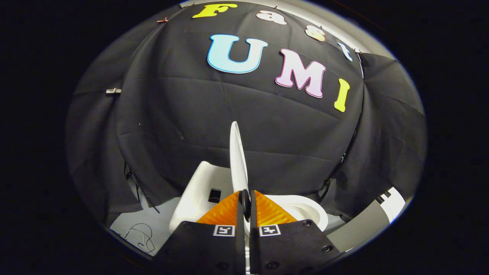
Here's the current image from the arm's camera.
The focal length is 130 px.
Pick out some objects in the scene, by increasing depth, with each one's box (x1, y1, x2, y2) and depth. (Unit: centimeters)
1. pink letter a: [275, 49, 325, 98], 58.4 cm
2. yellow letter I: [334, 78, 350, 112], 75.6 cm

